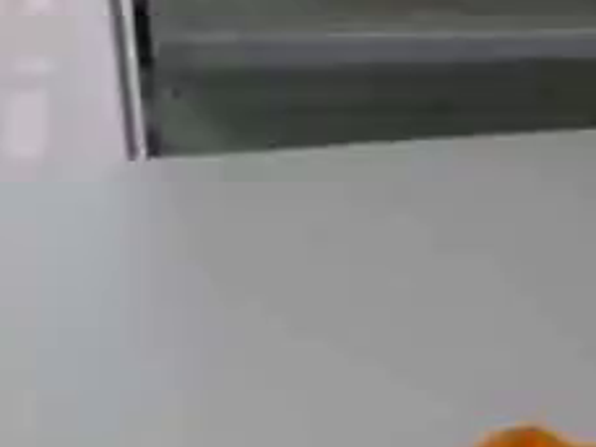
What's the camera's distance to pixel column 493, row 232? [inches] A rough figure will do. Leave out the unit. 19
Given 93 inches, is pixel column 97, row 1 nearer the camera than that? Yes.
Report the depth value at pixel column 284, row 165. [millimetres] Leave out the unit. 567
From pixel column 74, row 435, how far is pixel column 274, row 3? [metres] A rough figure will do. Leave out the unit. 1.03
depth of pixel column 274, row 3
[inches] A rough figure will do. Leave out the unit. 50
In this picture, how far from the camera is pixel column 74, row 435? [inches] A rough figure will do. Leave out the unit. 13
